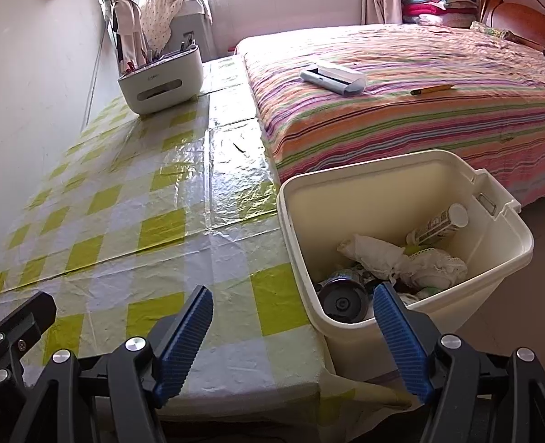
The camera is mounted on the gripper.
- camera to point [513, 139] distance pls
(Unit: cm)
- Maybe 44.1 centimeters.
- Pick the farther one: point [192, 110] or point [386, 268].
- Point [192, 110] is further.
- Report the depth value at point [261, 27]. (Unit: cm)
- Approximately 225.6 centimeters.
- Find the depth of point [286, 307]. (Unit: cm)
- Close to 18.9 centimeters.
